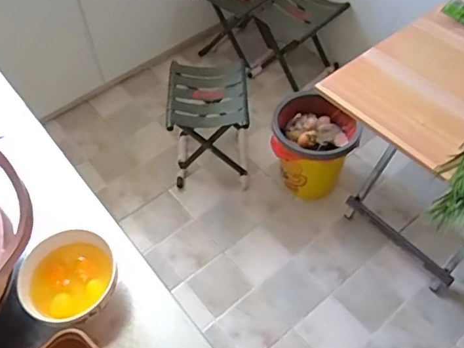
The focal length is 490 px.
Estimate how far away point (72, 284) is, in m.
0.64
